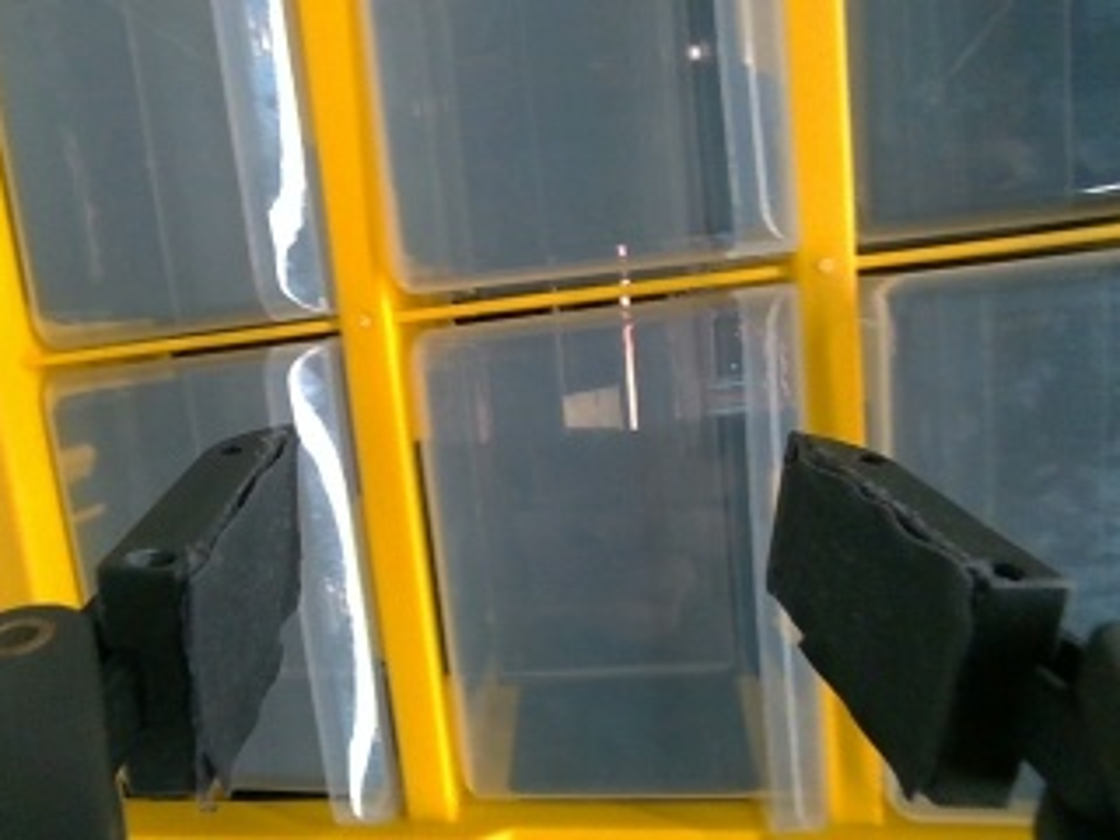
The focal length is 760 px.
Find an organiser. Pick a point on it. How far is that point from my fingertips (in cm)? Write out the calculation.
Where the fingertips would meet: at (521, 464), depth: about 11.2 cm
Organiser: at (582, 113), depth: about 15.4 cm
Ahead = object depth - fingertip depth = 15.4 - 11.2 = 4.2 cm
Right of the fingertips: about 1.6 cm
Down from the fingertips: about -6.9 cm
Distance = sqrt(ahead^2 + right^2 + down^2) = sqrt(4.2^2 + 1.6^2 + (-6.9)^2) = 8.2 cm
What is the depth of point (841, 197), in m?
0.146
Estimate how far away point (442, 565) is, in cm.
17.6
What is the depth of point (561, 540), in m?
0.171
